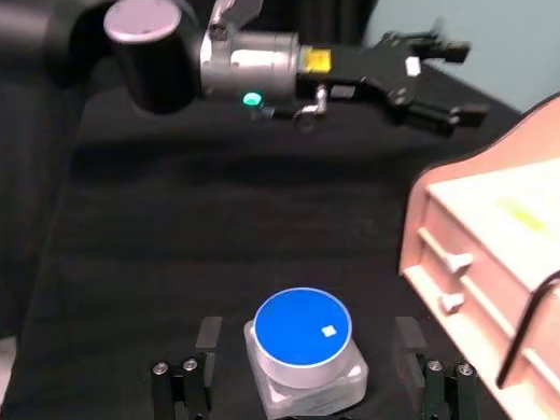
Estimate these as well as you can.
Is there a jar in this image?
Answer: yep
